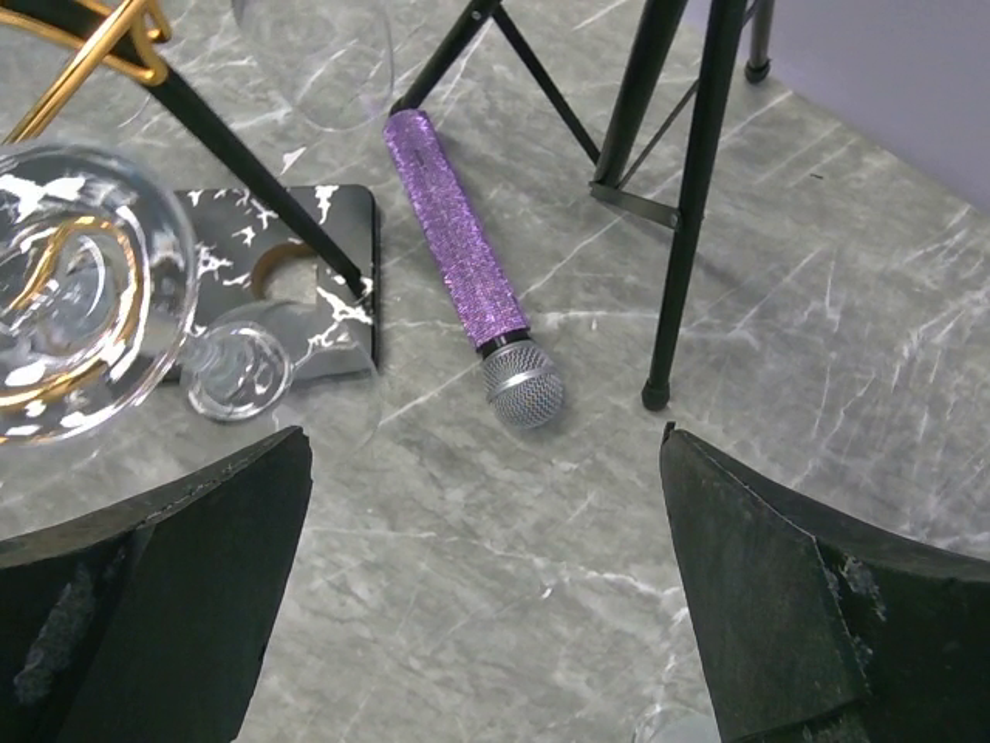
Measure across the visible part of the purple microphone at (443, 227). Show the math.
True span ≈ 24.1 cm
Edge pixels: (389, 119), (541, 423)
Apparent span = √((541 − 389)² + (423 − 119)²) = 340 px
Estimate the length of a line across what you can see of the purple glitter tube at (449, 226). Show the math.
True span ≈ 3.8 cm
Edge pixels: (426, 238), (475, 215)
Apparent span = √((475 − 426)² + (238 − 215)²) = 54 px
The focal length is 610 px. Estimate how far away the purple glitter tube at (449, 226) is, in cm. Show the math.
Depth = focal length × true span ÷ apparent span = 610 × 3.8 ÷ 54 = 42.9 cm
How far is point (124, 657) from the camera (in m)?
0.078
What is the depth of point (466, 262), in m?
0.411
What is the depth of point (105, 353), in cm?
13.5
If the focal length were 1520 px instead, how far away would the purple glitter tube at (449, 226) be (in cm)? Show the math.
Depth = focal length × true span ÷ apparent span = 1520 × 3.8 ÷ 54 = 107.0 cm
